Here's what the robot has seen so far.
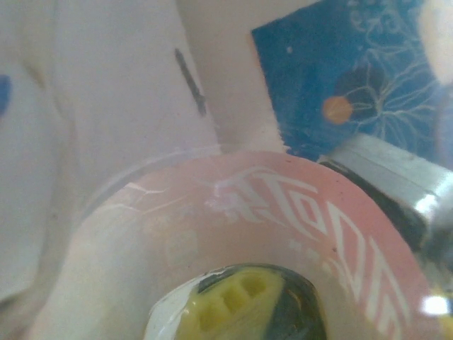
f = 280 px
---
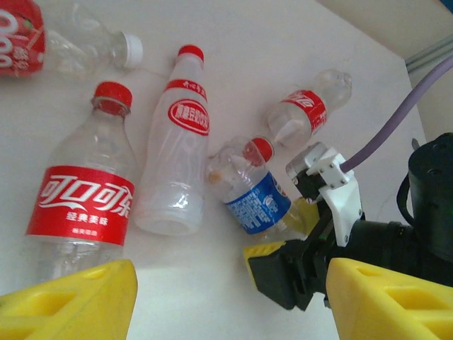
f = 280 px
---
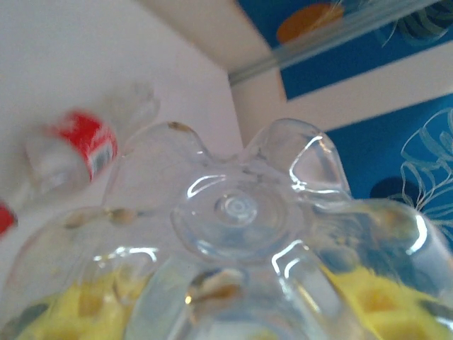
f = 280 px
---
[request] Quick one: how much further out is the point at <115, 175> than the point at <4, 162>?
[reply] 91 millimeters.
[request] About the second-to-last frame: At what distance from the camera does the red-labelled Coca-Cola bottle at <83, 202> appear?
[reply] 176 millimeters.
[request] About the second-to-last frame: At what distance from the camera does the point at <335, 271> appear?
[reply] 87 millimeters.
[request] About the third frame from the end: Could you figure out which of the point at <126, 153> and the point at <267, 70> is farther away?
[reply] The point at <267, 70>.
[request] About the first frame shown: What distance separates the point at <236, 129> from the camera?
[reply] 671 millimeters.
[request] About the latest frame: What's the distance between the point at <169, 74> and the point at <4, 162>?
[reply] 325 millimeters.
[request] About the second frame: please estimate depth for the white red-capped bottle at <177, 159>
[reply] 241 millimeters.
